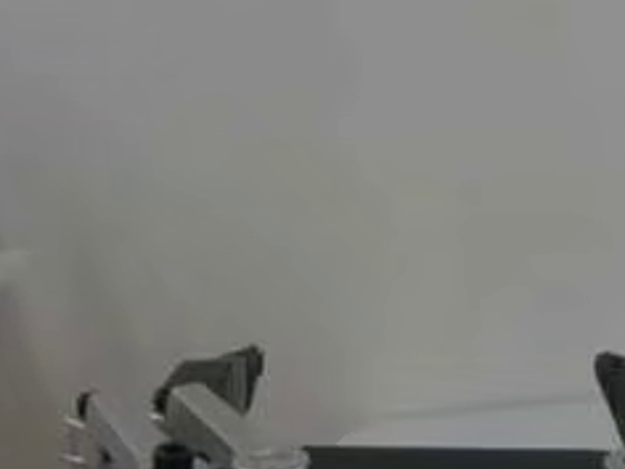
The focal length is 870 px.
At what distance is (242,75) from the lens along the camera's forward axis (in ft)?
2.33

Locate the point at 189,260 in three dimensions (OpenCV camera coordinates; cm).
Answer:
(-10.4, 2.1, 77.2)

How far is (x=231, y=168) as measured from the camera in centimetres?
73.5

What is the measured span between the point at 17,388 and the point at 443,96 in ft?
1.68

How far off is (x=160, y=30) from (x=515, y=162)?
1.040 ft

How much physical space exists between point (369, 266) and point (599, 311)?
18.2cm

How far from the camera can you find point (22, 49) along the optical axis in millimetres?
795

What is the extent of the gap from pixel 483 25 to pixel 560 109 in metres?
0.08

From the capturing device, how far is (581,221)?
0.63 metres

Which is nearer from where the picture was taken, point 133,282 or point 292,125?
point 292,125

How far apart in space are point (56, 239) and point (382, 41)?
36.3cm

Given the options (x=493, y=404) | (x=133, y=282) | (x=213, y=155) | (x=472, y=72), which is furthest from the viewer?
(x=133, y=282)

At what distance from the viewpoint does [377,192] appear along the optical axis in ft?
2.25

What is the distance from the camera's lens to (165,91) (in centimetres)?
74.4

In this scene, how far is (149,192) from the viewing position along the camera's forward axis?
773 millimetres

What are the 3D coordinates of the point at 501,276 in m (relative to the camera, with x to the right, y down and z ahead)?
(0.145, 0.032, 0.660)

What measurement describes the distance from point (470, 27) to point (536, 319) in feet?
0.74

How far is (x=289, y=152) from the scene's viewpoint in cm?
70.9

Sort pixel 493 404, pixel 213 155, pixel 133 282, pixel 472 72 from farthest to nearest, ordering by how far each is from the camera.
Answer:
pixel 133 282 > pixel 213 155 > pixel 493 404 > pixel 472 72

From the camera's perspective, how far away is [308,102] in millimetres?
694

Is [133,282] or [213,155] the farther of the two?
[133,282]

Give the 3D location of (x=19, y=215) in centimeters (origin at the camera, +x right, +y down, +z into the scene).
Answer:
(-26.7, -1.9, 83.6)

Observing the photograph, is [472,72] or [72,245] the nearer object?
[472,72]
